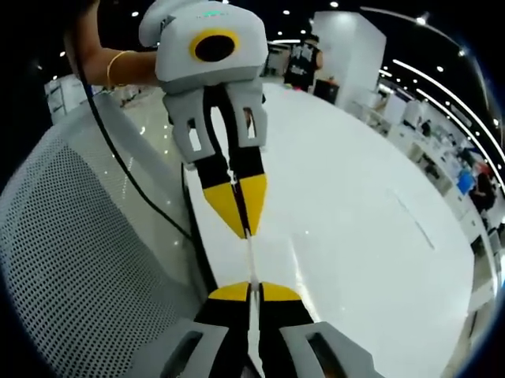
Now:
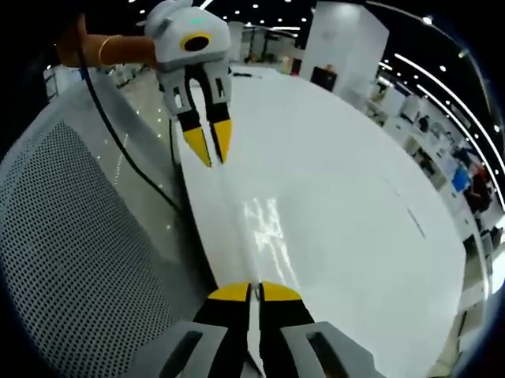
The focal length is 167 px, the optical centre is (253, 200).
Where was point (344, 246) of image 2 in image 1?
[352, 265]
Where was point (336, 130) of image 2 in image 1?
[341, 145]
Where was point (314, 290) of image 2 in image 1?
[322, 310]
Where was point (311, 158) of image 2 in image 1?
[317, 176]
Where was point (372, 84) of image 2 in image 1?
[373, 93]
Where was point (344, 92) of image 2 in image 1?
[347, 104]
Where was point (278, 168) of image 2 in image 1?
[286, 189]
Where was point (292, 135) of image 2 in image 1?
[298, 153]
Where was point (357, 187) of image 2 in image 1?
[364, 204]
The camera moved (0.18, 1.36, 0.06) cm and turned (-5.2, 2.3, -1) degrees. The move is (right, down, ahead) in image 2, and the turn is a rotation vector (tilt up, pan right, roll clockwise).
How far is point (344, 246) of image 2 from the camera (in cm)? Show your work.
Match in image 1: (352, 265)
Lens distortion: too large to triangulate
Estimated depth ≈ 26.8 cm
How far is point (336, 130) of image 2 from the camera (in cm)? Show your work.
Match in image 1: (341, 145)
Lens distortion: too large to triangulate
Estimated depth ≈ 56.8 cm
